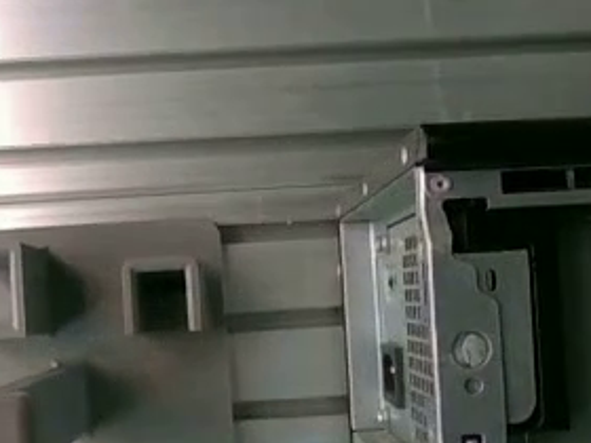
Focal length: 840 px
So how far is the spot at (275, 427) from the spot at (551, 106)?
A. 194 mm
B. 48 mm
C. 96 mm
A
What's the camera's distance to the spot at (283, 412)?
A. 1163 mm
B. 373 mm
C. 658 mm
B
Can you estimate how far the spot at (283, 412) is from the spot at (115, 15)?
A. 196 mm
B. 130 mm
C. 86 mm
A
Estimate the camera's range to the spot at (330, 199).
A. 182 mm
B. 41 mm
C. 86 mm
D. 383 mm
D
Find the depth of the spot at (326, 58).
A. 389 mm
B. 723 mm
A
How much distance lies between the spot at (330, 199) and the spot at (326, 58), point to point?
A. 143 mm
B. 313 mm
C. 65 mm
C
